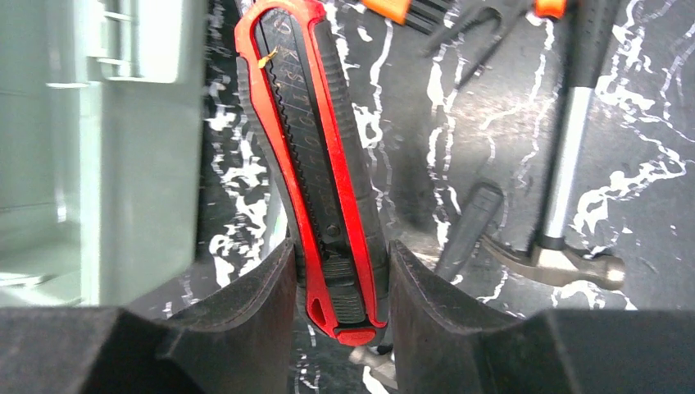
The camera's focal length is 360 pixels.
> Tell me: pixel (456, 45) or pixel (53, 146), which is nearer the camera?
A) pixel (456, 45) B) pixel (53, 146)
A
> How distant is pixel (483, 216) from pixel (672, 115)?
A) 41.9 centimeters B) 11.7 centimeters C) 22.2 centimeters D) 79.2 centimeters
B
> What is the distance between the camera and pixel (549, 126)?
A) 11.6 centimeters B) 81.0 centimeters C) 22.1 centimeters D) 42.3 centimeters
C
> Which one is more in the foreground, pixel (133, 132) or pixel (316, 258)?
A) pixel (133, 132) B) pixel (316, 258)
B
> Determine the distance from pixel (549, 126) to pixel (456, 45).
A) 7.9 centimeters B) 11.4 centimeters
A
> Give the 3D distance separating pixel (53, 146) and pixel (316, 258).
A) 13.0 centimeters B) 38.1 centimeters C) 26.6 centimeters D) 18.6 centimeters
B
